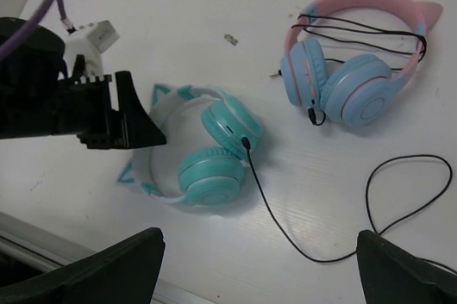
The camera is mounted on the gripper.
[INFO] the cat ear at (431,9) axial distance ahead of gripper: 38.8cm.
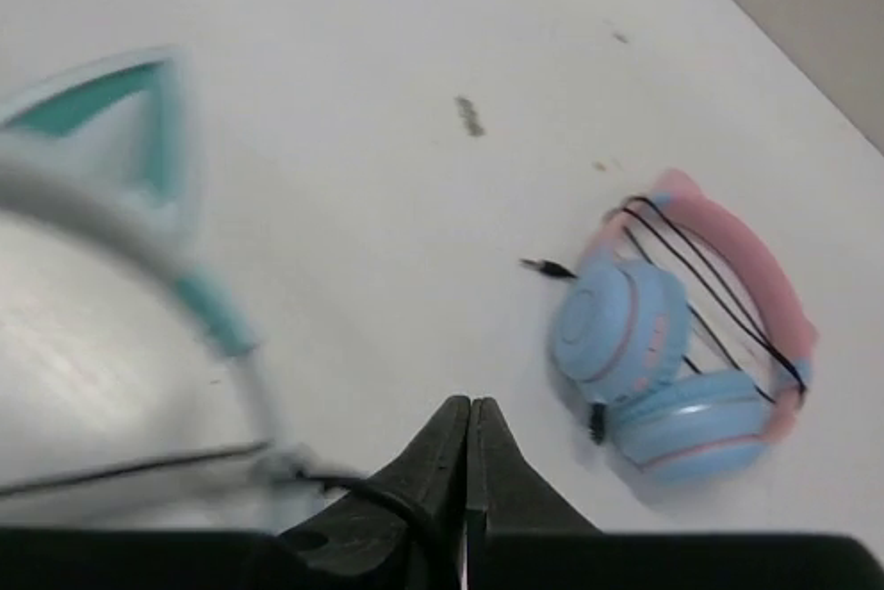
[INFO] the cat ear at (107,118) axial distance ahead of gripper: 6.1cm.
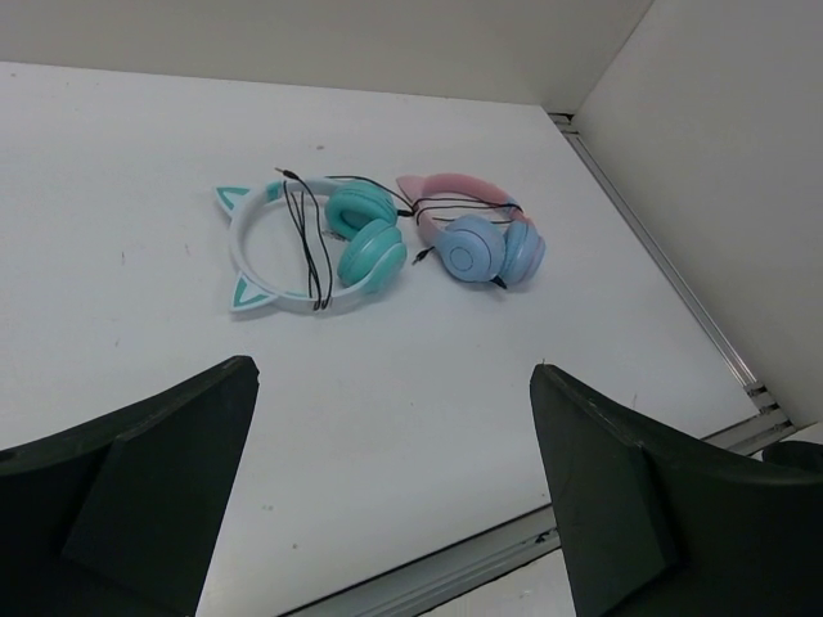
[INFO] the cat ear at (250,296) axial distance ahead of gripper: 26.9cm.
